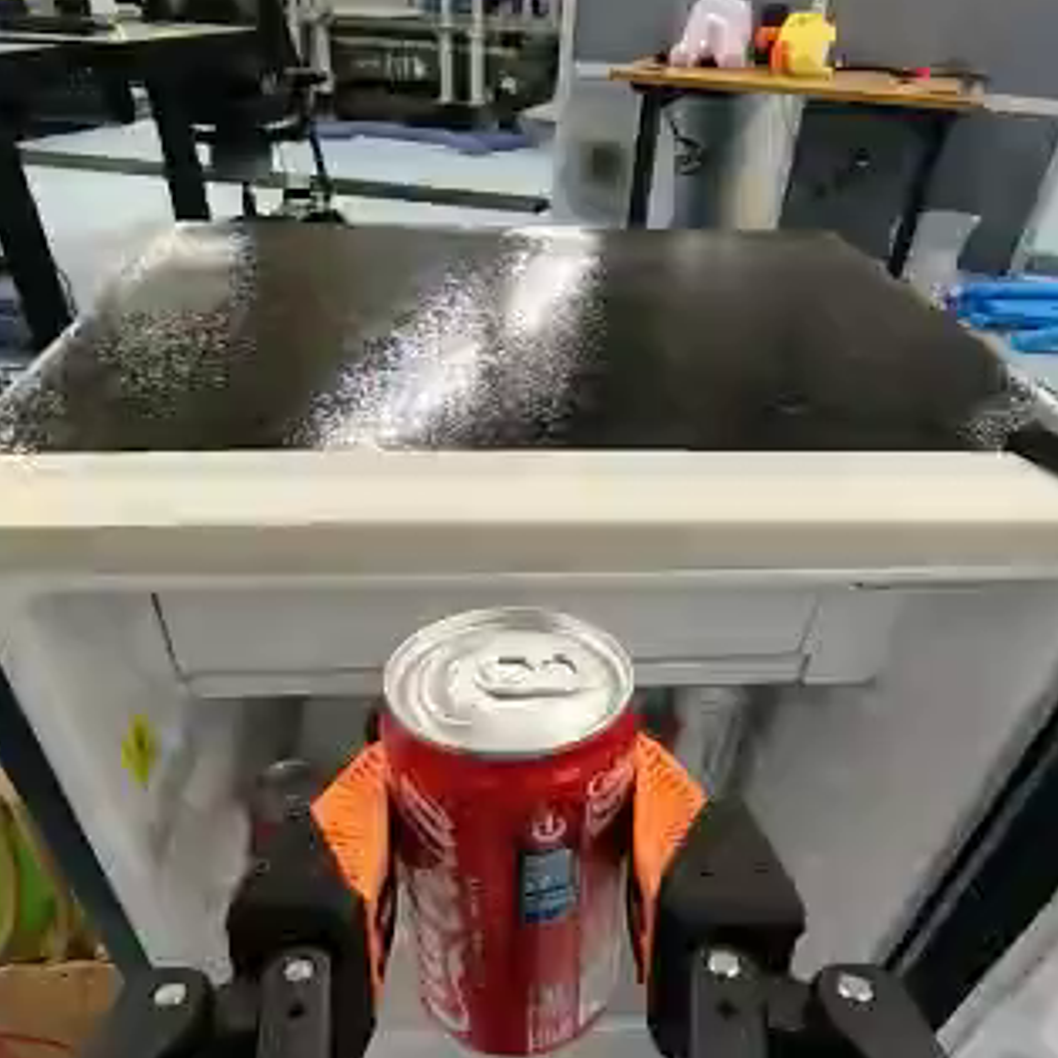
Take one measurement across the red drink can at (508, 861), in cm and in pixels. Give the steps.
Physical size ≈ 11.4 cm
Endpoints: (508, 608), (508, 1052)
Size in the image = 1052 - 608 = 444 px
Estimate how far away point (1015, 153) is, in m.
2.617
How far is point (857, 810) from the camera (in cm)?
48.6
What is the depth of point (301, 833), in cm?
15.5
